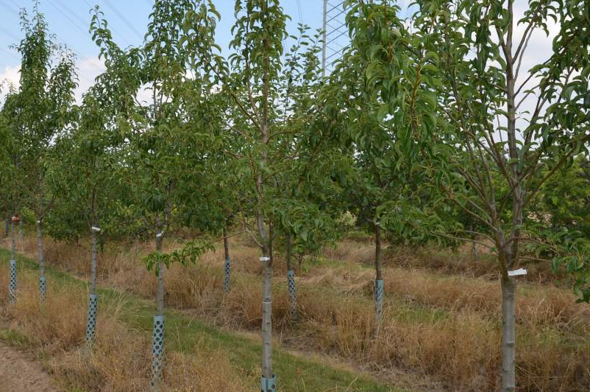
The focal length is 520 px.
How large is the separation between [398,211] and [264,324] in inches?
68.1

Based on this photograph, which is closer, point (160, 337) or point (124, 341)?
point (160, 337)

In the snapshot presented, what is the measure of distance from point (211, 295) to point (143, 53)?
6.14m

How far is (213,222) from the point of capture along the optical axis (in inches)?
200

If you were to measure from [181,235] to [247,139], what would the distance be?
55.7 ft

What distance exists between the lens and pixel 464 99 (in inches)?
128

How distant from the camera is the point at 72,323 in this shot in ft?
27.2

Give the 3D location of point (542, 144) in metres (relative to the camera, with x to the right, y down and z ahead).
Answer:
(1.51, -0.32, 3.25)

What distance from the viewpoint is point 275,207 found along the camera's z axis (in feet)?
13.3

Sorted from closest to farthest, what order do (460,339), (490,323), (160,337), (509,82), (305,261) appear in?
(509,82) < (160,337) < (460,339) < (490,323) < (305,261)

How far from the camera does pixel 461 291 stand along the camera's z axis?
11.2 meters

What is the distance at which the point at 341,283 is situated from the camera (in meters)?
12.9

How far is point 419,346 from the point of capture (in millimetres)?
7783

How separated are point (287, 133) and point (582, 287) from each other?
2.49m

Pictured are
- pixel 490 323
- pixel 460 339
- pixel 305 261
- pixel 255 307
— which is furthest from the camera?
pixel 305 261

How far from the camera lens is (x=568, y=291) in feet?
35.4

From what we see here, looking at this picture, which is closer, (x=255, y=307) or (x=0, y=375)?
(x=0, y=375)

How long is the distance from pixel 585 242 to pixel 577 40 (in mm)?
1211

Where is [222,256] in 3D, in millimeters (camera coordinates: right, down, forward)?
(-2234, 1822, 15994)

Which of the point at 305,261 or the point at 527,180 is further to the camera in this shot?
the point at 305,261

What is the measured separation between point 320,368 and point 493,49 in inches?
225

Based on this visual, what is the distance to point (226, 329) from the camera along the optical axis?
33.1 feet

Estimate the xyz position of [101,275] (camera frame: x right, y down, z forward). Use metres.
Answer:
(-5.76, 2.35, 15.42)
